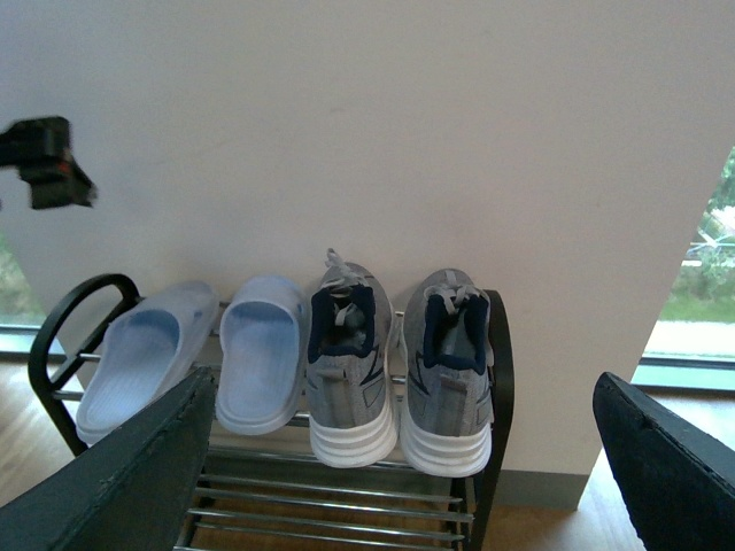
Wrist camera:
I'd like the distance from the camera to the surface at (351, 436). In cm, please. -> 42.8 centimeters.
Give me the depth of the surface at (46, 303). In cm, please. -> 66.5 centimeters.
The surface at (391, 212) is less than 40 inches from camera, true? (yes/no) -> Yes.
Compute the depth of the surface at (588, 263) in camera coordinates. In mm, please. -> 540 millimeters.
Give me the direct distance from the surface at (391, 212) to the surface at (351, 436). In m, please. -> 0.251 meters.
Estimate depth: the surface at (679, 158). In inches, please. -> 18.6 inches.
